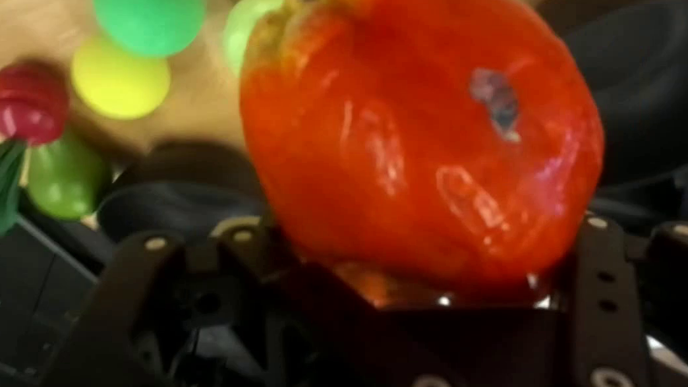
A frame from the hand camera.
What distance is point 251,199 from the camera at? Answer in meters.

Looks like 0.368 m.

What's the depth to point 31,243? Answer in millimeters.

The depth is 1790 mm.

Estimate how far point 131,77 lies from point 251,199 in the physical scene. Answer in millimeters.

Somewhere around 123 mm.

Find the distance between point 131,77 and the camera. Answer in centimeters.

Point 131,77 sits about 29.4 cm away.

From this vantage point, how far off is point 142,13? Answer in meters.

0.251 m from the camera.

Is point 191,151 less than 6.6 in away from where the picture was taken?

no

